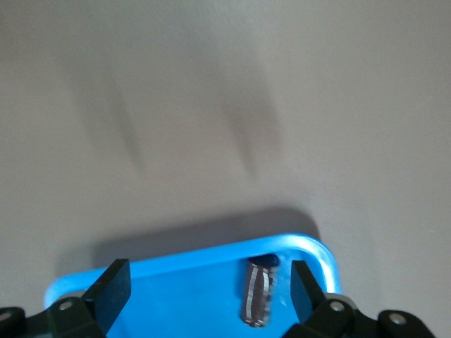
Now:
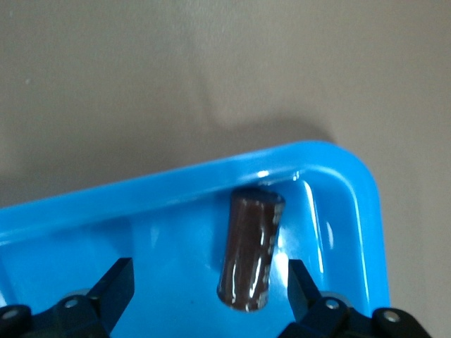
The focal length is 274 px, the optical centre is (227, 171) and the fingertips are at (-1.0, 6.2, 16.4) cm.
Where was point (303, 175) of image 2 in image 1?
[291, 251]
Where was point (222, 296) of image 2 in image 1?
[241, 317]
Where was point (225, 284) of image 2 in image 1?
[242, 310]
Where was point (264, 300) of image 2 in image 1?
[267, 321]
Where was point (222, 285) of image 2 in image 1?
[241, 311]
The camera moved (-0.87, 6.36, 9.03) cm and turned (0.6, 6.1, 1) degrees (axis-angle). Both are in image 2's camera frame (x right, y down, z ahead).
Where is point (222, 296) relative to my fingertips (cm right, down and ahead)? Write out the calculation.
Same point in image 1: (241, 317)
Lens distortion: small
Without the rotation = (241, 317) rotated by (-0.6, -6.1, -1) degrees = (214, 321)
Parallax in y = 321 - 296 = 25 px
Pixels from centre = 321 - 171 = 150 px
Depth = (focal length * move down - pixels from centre * move ahead) / parallax = (274 * 6.36 - 150 * 9.03) / 25 = (1742.64 - 1354.5) / 25 = 388.14 / 25 = 15.5 cm
Right of the camera = (x - centre x) * depth / focal length = (222 - 227) * 15.5 / 274 = -0.3 cm
Down from the camera = (y - centre y) * depth / focal length = (296 - 171) * 15.5 / 274 = 7.1 cm
From the fingertips = (right, down, depth) - fingertips = (-0.3, 7.1, 15.5) - (-1.0, 6.2, 16.4) = (0.7, 0.9, -0.9) cm
Between the fingers? yes
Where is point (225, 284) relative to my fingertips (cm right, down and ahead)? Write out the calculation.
Same point in image 1: (242, 310)
Lens distortion: small, but the point shifts too little to triangulate reliably
Estimated depth: about 14.5 cm
Right of the camera = (x - centre x) * depth / focal length = (225 - 227) * 14.5 / 274 = -0.1 cm
Down from the camera = (y - centre y) * depth / focal length = (284 - 171) * 14.5 / 274 = 6.0 cm
From the fingertips = (right, down, depth) - fingertips = (-0.1, 6.0, 14.5) - (-1.0, 6.2, 16.4) = (0.9, -0.2, -1.9) cm
Between the fingers? yes
